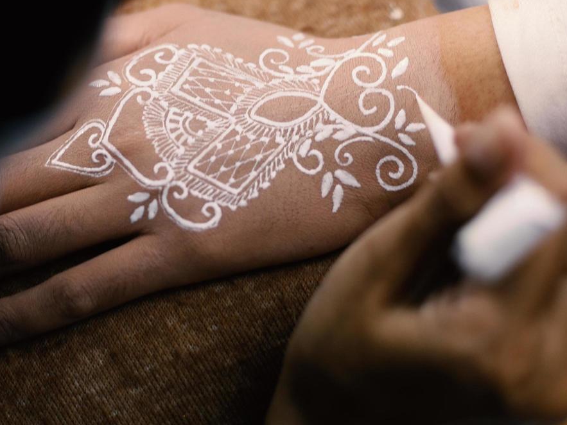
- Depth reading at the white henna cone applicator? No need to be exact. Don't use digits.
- twenty-five centimetres
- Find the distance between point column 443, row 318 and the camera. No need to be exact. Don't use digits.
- twenty-seven centimetres
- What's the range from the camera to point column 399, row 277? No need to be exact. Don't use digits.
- twenty-eight centimetres
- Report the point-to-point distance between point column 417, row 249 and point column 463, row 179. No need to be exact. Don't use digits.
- three centimetres
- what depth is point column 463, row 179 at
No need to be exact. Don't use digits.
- twenty-six centimetres
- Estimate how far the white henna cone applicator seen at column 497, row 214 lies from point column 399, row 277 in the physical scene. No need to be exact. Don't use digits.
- four centimetres
